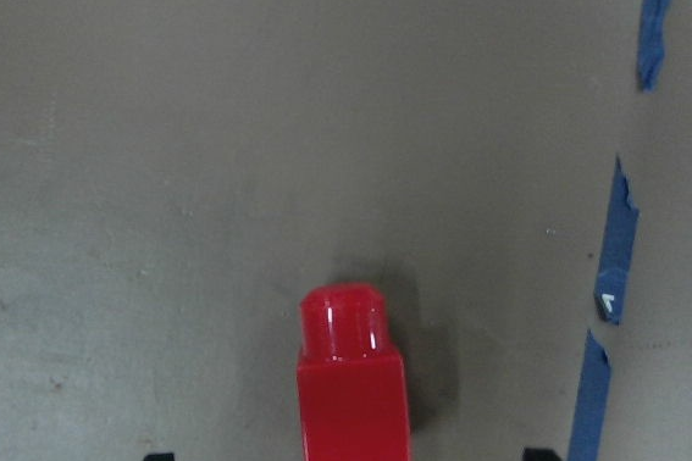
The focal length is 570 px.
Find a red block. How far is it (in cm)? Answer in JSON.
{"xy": [352, 368], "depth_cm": 16.3}
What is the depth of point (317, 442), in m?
0.164
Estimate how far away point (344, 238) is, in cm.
19.1
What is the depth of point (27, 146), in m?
0.194
